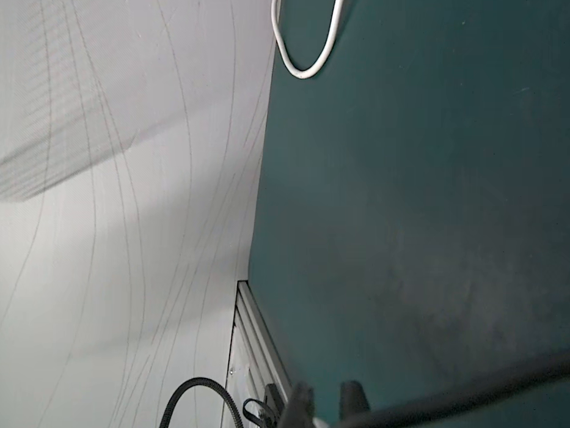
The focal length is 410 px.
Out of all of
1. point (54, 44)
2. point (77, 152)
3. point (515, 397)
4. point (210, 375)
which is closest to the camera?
point (515, 397)

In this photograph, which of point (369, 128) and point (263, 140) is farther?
point (263, 140)

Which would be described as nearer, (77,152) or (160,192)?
(77,152)

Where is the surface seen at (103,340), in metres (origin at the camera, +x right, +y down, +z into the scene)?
(-0.268, 0.173, 0.663)

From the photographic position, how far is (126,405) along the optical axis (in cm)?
70.3

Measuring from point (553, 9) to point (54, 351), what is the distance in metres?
0.71

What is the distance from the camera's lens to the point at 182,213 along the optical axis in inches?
25.06

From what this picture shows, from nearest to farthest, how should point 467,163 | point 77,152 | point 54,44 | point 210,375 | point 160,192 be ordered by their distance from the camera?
point 467,163 → point 54,44 → point 77,152 → point 160,192 → point 210,375

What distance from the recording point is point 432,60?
0.25 meters

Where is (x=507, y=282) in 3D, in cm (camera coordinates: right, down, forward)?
(10.9, 3.1, 19.6)

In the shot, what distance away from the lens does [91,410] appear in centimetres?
68.9

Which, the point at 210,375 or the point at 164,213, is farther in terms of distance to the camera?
the point at 210,375

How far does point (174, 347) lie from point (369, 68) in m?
0.54

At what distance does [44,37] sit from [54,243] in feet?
0.83

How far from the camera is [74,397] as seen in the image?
67.6 cm

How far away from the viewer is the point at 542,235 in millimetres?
178

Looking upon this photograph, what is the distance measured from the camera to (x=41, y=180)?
57.0cm

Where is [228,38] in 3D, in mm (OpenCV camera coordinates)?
(-77, -235, 574)

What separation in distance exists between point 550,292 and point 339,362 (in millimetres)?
202

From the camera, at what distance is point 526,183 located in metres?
0.19

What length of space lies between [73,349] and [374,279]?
20.96 inches

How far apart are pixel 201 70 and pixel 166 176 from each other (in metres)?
0.15

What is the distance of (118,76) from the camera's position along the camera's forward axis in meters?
0.55
